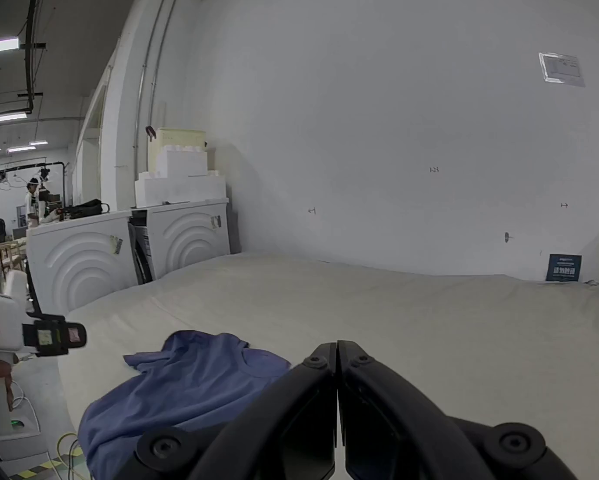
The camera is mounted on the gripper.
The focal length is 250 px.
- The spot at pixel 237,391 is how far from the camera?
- In camera coordinates, the spot at pixel 237,391 has a depth of 40.0 centimetres.
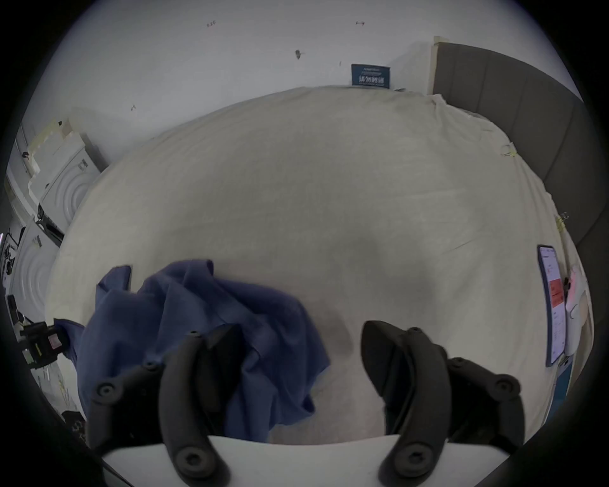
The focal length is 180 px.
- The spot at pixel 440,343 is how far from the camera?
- In camera coordinates, the spot at pixel 440,343 has a depth of 9.5 centimetres.
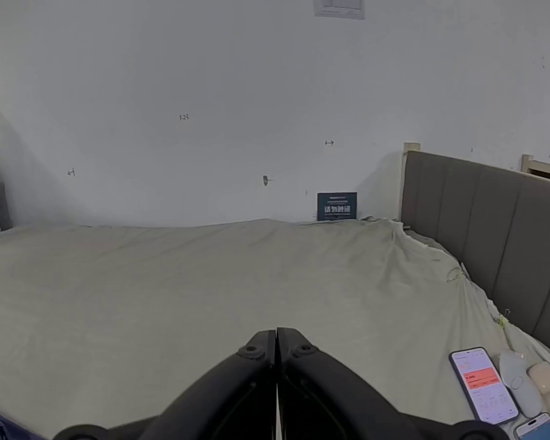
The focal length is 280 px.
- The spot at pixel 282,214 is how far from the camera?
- In camera coordinates, the spot at pixel 282,214 has a depth of 120.7 centimetres.
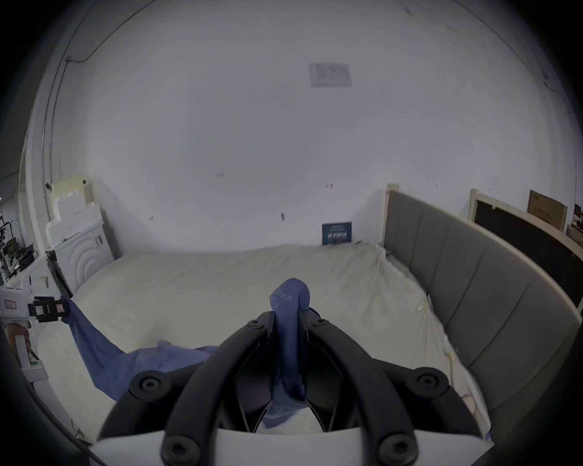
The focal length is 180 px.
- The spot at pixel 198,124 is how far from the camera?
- In camera coordinates, the spot at pixel 198,124 has a depth of 82.7 centimetres.
